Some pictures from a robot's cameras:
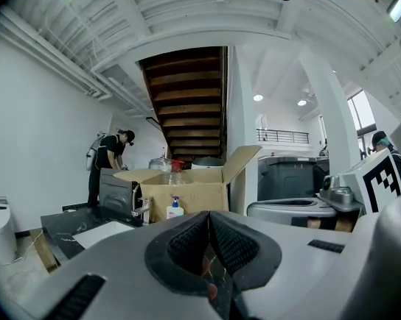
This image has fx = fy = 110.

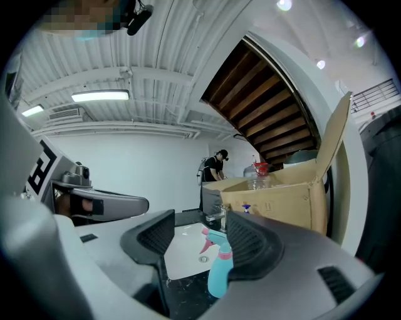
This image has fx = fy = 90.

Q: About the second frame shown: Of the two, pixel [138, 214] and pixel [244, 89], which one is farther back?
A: pixel [244, 89]
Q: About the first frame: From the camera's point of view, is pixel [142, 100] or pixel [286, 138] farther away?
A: pixel [286, 138]
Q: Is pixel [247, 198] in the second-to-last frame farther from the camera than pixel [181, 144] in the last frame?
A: nope
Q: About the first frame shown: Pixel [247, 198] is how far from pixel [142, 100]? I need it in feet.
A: 10.0 feet
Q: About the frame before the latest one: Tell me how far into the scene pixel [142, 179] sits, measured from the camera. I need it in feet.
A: 2.5 feet
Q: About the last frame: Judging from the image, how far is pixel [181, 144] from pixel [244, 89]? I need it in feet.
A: 6.9 feet
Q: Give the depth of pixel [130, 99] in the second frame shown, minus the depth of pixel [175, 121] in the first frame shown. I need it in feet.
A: -3.0 feet
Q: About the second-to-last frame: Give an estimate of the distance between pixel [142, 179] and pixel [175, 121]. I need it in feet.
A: 5.9 feet
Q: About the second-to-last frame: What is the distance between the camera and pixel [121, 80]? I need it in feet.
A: 5.4 feet
